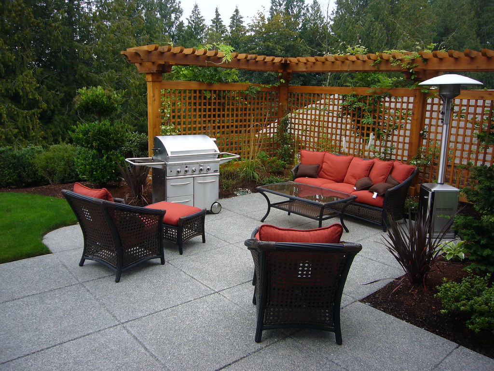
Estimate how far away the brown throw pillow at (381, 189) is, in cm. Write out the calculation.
Opposite edges: (368, 190), (394, 186)
Actual size ≈ 34.5 cm
Apparent size = √((394 - 368)² + (190 - 186)²) = 26 px
Focal length ≈ 410 px
Depth = focal length · actual size / apparent size = 410 · 34.5 / 26 = 544.0 cm
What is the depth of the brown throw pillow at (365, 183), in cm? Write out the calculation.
Opposite edges: (354, 184), (373, 184)
Actual size ≈ 26.1 cm
Apparent size = 373 - 354 = 19 px
Depth = focal length · actual size / apparent size = 410 · 26.1 / 19 = 563.2 cm
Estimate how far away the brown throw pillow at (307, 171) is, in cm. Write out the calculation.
Opposite edges: (297, 171), (318, 171)
Actual size ≈ 34.3 cm
Apparent size = 318 - 297 = 21 px
Depth = focal length · actual size / apparent size = 410 · 34.3 / 21 = 669.7 cm
